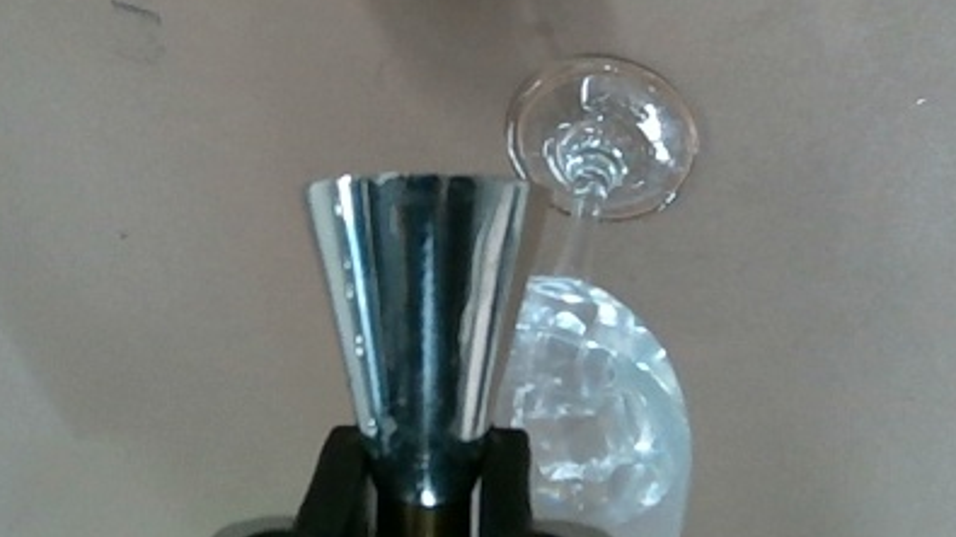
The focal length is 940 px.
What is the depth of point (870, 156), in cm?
32.2
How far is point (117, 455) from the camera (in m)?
0.532
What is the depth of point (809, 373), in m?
0.383
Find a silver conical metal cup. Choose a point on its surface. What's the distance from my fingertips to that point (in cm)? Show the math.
Where the fingertips would meet: at (425, 519), depth ≈ 16.4 cm
Silver conical metal cup: at (424, 252), depth ≈ 14.2 cm
Forward = object depth - fingertip depth = 14.2 - 16.4 = -2.2 cm
Right of the fingertips ≈ 0.1 cm
Down from the fingertips ≈ -4.9 cm
Straight-line distance = sqrt(forward^2 + right^2 + down^2) = sqrt((-2.2)^2 + 0.1^2 + (-4.9)^2) = 5.4 cm
